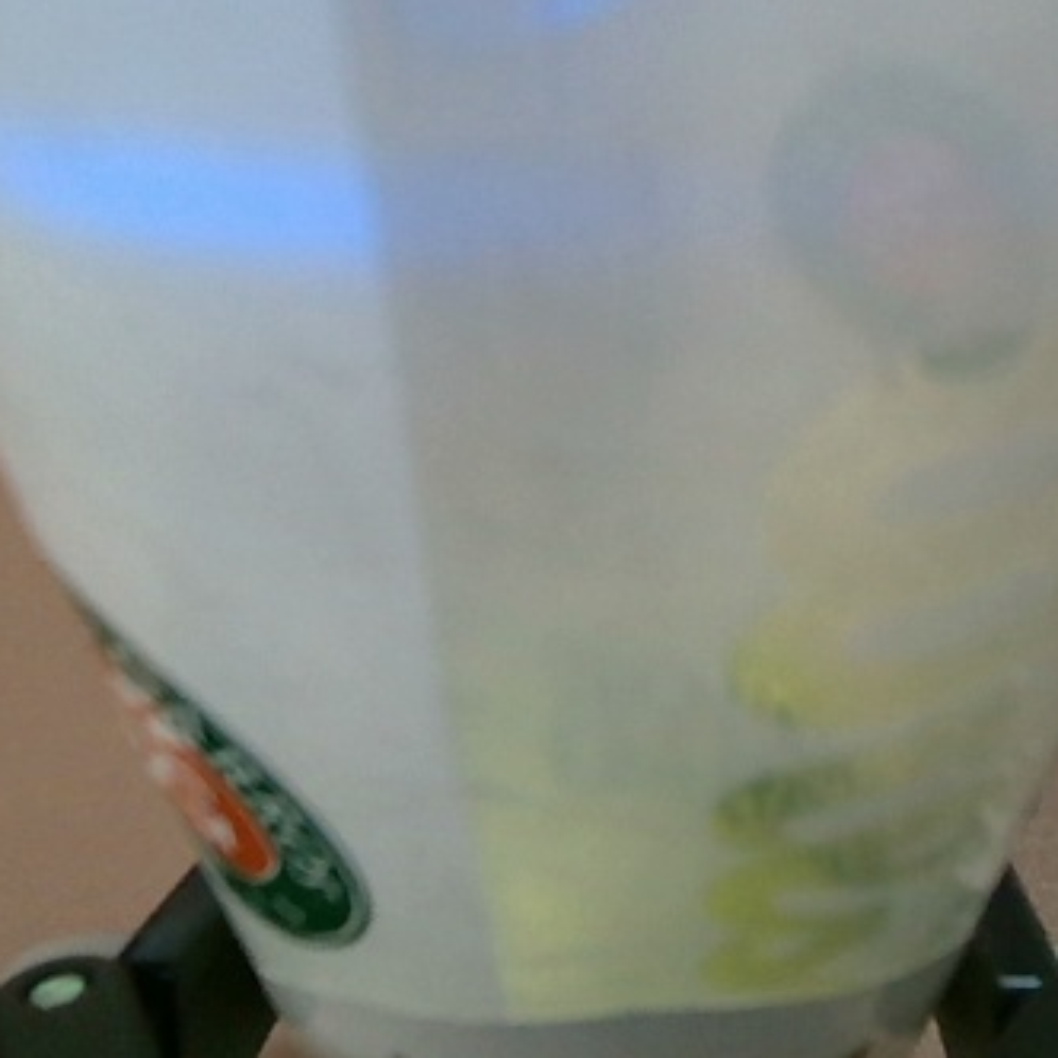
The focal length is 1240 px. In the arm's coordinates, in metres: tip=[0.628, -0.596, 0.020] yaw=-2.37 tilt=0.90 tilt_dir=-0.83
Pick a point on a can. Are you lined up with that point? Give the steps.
Can: pixel (623, 393)
Where the gripper would land if lowered straight down: (620, 961)
Offset right in the image ~ 0.004 m
Offset up in the image ~ -0.029 m (measured parallel to the ground, though from here the point appears above the landing spot)
Image right, in the arm's axes = (cos(yaw), sin(yaw)) = (cos(-2.37), sin(-2.37)) = (-0.717, -0.697)
Image up, in the arm's axes = (-sin(yaw), cos(yaw)) = (0.697, -0.717)
Move = offset right * image right + offset up * image up = 0.004 * (-0.717, -0.697) + (-0.029) * (0.697, -0.717) = (-0.023, 0.018) m
Target = tip + move = (0.628, -0.596) + (-0.023, 0.018) = (0.605, -0.578) m
Length of the move = sqrt((-0.023)**2 + 0.018**2) = 0.029 m
Lined up (within 0.02 m)? 0.029 >= 0.02, so no
